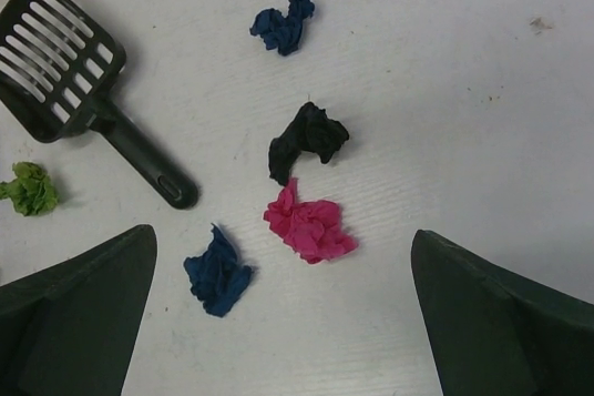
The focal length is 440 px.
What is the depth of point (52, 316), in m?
0.085
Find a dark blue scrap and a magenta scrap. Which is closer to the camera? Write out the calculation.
Dark blue scrap: pixel (217, 271), depth ~ 28.5 cm
Magenta scrap: pixel (309, 227), depth ~ 25.9 cm
Comparison: 25.9 < 28.5
Answer: magenta scrap
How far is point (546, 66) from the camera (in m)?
0.251
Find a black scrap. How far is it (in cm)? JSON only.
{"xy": [308, 140], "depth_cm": 26.3}
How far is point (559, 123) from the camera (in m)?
0.245
